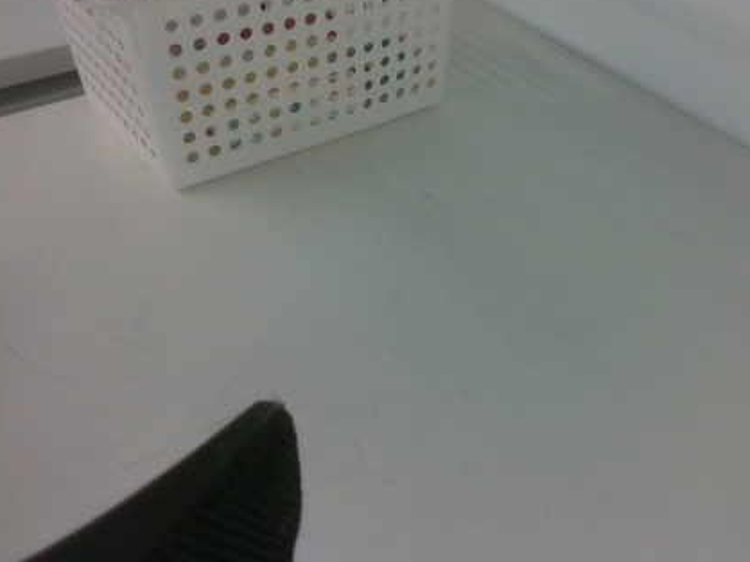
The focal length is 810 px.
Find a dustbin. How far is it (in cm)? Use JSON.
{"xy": [264, 49], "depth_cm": 54.0}
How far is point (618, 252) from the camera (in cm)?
55.3
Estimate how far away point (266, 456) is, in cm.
10.3
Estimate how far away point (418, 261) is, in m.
0.53
